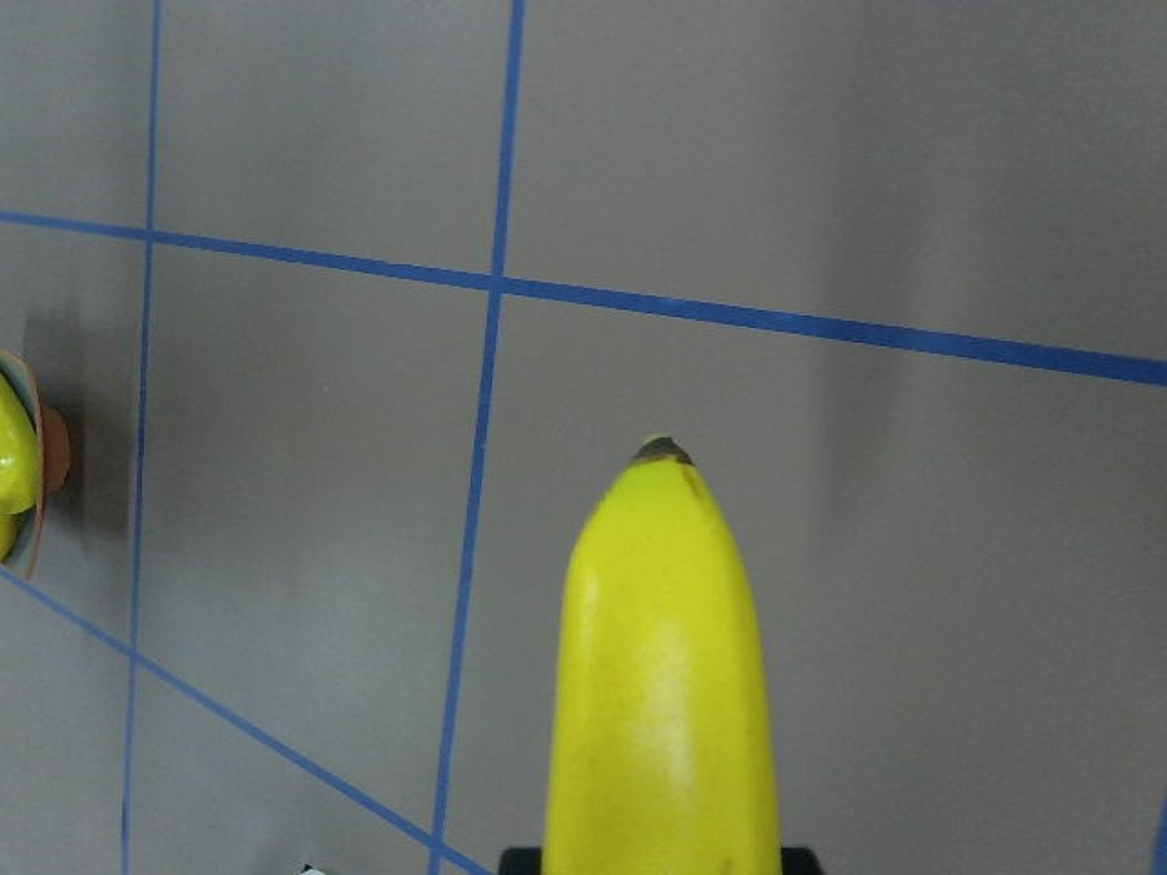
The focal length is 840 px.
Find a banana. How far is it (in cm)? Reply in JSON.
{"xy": [662, 788], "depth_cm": 13.0}
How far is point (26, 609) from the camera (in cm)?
90.6
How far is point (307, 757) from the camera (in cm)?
66.1
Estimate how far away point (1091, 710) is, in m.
0.365
